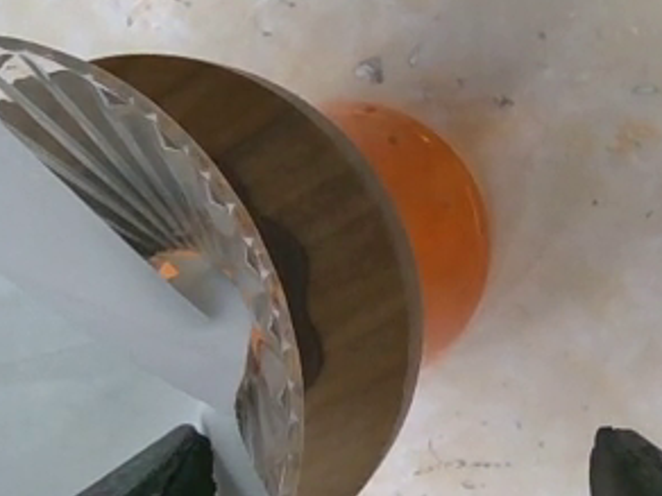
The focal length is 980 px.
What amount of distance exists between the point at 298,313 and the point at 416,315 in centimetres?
2.1

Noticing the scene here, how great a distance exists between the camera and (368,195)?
0.559 feet

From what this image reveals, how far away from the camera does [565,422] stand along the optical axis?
306 mm

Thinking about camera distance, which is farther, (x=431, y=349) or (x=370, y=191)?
(x=431, y=349)

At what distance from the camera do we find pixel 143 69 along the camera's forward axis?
181 millimetres

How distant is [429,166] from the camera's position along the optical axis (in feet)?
0.934

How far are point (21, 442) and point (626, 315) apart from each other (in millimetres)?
202

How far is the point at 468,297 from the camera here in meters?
0.295

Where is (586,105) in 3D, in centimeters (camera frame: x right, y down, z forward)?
(7.8, -4.3, 29.4)

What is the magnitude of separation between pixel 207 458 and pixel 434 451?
0.624ft

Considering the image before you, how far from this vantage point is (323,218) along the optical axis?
0.173m

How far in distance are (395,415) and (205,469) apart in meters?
0.043

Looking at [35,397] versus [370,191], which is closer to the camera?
[35,397]

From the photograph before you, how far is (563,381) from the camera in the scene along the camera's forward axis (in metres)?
0.305

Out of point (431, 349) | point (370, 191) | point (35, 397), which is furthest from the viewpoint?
point (431, 349)

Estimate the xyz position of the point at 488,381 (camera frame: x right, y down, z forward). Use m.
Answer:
(0.051, 0.043, 0.313)

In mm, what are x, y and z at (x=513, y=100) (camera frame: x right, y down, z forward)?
(57, -45, 301)

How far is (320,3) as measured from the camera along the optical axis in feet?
1.039

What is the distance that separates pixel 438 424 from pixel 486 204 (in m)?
0.074

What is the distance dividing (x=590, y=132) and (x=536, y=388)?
0.270ft

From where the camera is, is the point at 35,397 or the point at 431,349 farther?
the point at 431,349

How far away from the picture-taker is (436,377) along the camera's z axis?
318mm

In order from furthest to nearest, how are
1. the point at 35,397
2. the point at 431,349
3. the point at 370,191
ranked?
the point at 431,349, the point at 370,191, the point at 35,397
